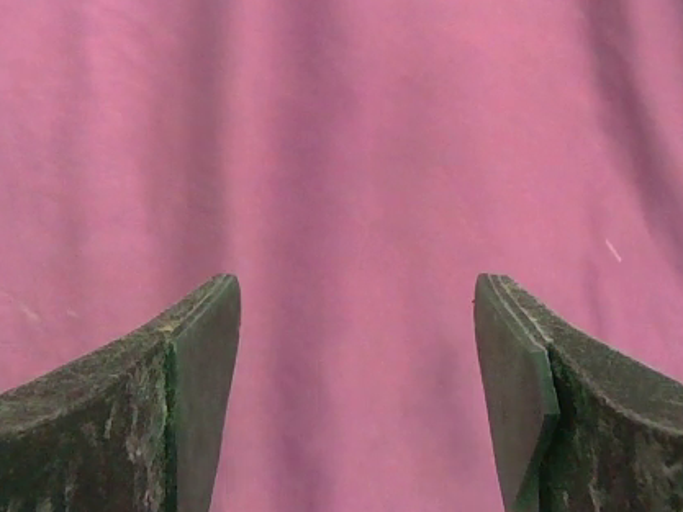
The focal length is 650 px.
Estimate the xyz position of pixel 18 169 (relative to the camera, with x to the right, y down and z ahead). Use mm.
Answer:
(-136, -37, 278)

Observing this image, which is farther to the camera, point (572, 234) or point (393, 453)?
point (393, 453)

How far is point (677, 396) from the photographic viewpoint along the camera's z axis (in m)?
0.076

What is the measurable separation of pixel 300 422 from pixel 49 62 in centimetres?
18.3

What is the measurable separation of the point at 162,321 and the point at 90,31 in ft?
0.638

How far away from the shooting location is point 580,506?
0.076m

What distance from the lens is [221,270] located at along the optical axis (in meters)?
0.276

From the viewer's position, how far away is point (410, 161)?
0.260 m

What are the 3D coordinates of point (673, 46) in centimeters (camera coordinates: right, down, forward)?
(13.2, -8.3, 24.1)

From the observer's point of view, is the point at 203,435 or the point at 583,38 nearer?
the point at 203,435

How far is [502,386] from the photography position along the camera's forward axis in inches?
4.73

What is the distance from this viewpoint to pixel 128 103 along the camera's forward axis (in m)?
0.268

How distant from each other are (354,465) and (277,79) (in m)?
0.166

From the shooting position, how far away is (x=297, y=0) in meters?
0.254

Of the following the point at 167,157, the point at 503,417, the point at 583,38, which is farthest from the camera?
the point at 167,157

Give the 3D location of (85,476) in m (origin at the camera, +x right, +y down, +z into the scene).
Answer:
(-0.028, 0.024, 0.074)

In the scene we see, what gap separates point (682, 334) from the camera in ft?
0.861

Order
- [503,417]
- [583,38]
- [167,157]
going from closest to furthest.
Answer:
1. [503,417]
2. [583,38]
3. [167,157]

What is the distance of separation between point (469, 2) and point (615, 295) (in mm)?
134

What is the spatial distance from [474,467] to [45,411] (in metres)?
0.233

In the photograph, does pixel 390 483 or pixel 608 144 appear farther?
pixel 390 483

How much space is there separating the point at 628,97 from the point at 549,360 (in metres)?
0.193

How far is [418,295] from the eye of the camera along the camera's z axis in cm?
26.9
